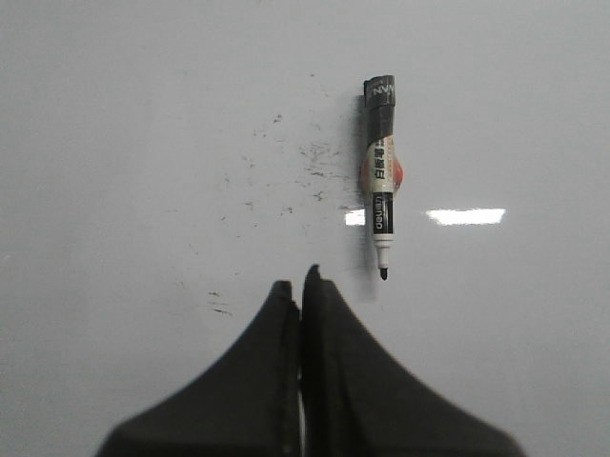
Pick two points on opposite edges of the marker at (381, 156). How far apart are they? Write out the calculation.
Physical size ≈ 13.7 cm
Edges: (381, 75), (381, 278)
Size in pixels = 278 - 75 = 203 px
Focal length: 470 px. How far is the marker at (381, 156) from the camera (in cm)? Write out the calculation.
Depth = focal length × physical size / size in pixels = 470 × 13.7 / 203 = 31.7 cm
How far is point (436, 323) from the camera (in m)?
0.342
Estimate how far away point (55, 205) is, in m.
0.339
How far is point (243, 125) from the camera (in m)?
0.343
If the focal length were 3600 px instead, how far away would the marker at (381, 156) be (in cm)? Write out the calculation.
Depth = focal length × physical size / size in pixels = 3600 × 13.7 / 203 = 243.0 cm
